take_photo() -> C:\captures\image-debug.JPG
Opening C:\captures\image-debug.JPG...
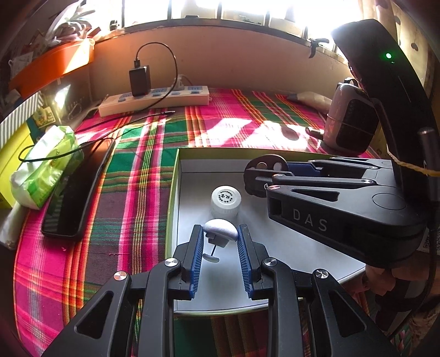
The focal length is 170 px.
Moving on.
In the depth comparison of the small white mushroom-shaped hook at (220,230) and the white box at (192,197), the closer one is the small white mushroom-shaped hook.
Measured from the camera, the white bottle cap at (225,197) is 14.7 centimeters away.
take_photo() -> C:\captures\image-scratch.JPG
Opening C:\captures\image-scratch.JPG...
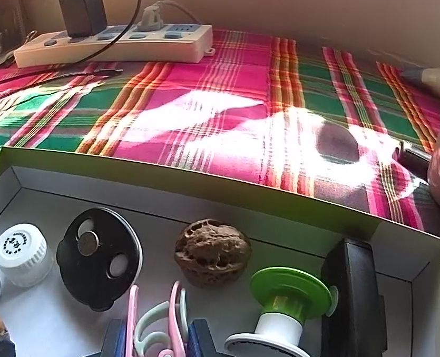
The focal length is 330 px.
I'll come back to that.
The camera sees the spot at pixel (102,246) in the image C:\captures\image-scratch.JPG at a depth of 12.3 centimeters.
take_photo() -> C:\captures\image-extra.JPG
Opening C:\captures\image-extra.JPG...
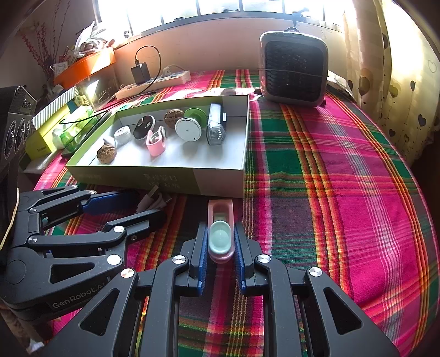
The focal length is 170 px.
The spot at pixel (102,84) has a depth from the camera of 45.1 centimeters.
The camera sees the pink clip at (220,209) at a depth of 12.1 centimeters.
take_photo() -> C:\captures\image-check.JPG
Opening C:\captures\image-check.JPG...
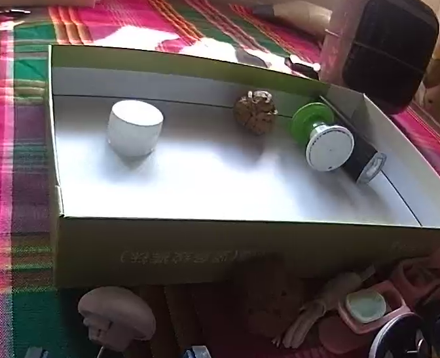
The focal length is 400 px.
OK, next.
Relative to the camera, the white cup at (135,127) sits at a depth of 19.3 centimeters.
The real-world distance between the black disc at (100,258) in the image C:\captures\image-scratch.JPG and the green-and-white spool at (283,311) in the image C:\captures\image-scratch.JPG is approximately 7.5 centimeters.
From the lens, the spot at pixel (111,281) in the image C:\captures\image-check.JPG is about 13.4 centimeters away.
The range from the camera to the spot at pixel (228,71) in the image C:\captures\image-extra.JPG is 44.1 centimeters.
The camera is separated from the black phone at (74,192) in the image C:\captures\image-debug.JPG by 14.9 centimeters.
